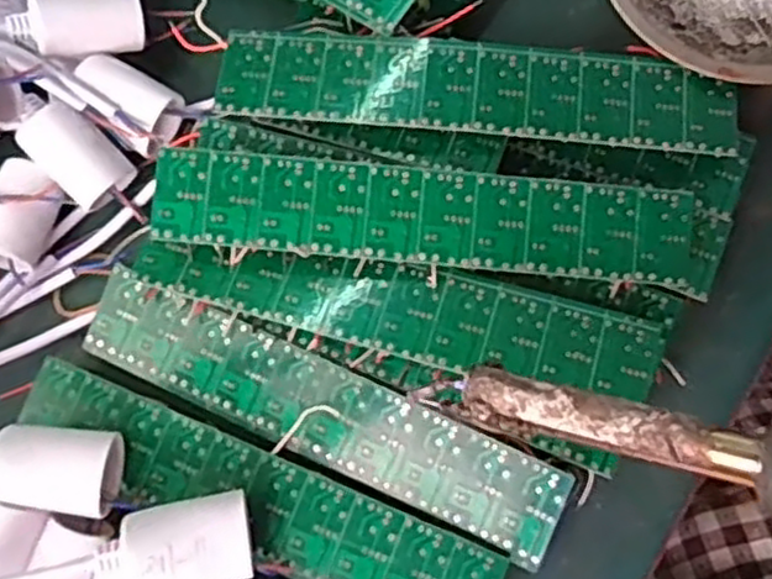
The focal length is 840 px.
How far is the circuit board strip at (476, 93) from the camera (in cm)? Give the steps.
Endpoints: (219, 70), (736, 109)
True size ≈ 20.6 cm
Size in pixels = √((736 - 219)² + (109 - 70)²) = 518 px
Depth = focal length · true size / size in pixels = 840 · 20.6 / 518 = 33.4 cm
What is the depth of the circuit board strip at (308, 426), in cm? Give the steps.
Endpoints: (99, 302), (556, 526)
True size ≈ 20.1 cm
Size in pixels = √((556 - 99)² + (526 - 302)²) = 509 px
Depth = focal length · true size / size in pixels = 840 · 20.1 / 509 = 33.2 cm
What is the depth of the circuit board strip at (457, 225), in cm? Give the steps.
Endpoints: (155, 194), (695, 243)
True size ≈ 20.9 cm
Size in pixels = √((695 - 155)² + (243 - 194)²) = 542 px
Depth = focal length · true size / size in pixels = 840 · 20.9 / 542 = 32.4 cm
